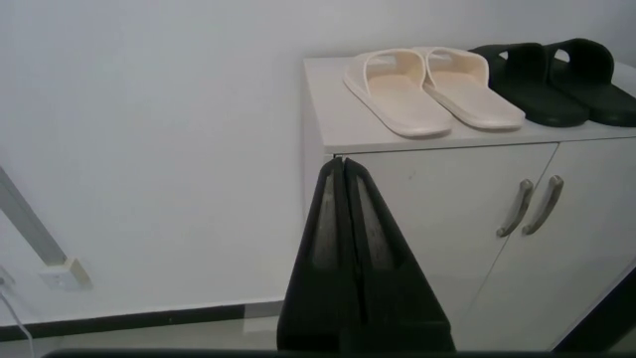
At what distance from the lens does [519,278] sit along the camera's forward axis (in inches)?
19.02

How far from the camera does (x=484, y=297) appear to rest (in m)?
0.507

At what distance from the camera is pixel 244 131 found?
0.581 metres

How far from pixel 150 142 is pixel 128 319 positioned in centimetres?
54.1

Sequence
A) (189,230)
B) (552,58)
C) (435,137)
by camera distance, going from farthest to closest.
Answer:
(189,230) > (552,58) > (435,137)

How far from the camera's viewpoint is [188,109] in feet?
1.794

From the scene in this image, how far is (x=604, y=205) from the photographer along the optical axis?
0.405m

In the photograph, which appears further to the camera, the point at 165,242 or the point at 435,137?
the point at 165,242

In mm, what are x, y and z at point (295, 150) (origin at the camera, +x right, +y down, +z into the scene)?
(-37, -59, 611)

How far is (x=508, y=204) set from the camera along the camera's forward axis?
37.7 cm

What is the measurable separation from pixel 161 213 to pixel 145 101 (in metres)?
0.237

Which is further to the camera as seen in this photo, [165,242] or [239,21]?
[165,242]

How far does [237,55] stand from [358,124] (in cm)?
28.9

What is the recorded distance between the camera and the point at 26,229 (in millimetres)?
626

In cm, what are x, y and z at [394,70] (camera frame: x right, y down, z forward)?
(9.3, -13.2, 38.0)

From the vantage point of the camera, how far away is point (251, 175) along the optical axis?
2.075ft

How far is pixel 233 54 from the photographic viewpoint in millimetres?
507

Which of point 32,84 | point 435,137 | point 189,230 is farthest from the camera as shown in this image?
point 189,230

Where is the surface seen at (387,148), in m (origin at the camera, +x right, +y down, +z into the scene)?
(0.067, -0.031, 0.303)

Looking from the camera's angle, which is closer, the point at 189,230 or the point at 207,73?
the point at 207,73

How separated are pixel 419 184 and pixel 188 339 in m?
0.800

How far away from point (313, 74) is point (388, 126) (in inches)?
6.63

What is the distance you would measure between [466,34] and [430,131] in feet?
1.138
